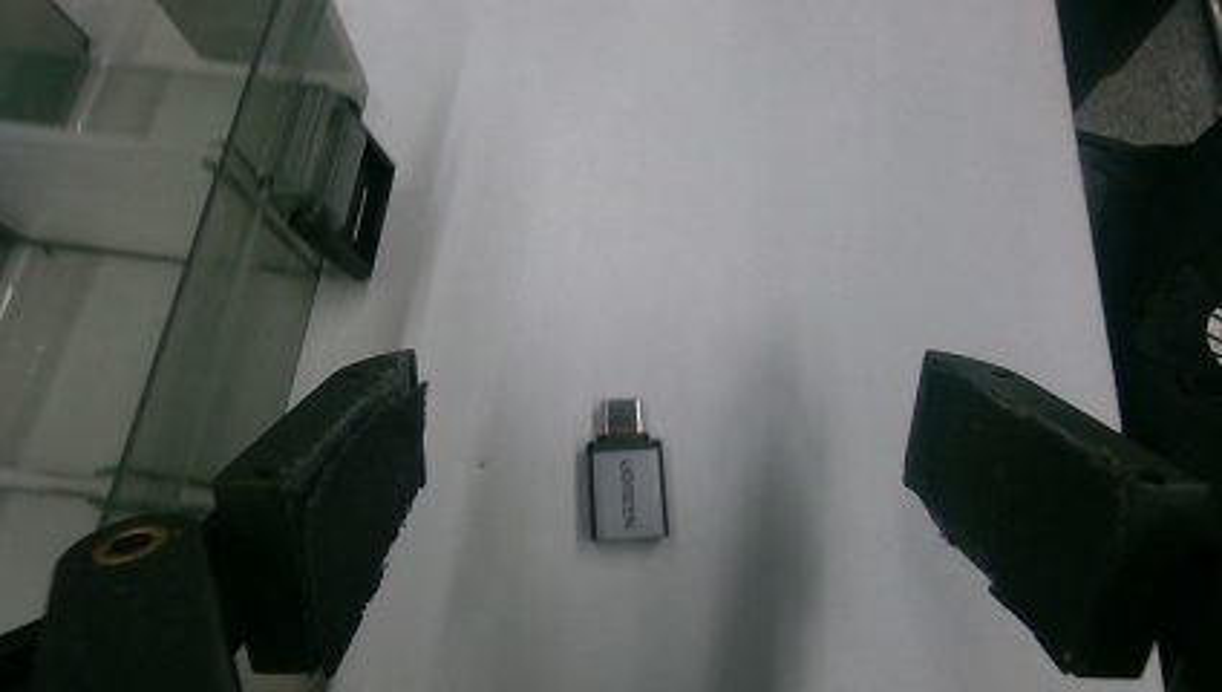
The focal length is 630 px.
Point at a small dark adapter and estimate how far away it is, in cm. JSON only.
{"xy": [626, 454], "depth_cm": 11.9}
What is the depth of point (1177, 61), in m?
0.972
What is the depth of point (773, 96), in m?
0.153
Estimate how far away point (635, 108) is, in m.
0.150
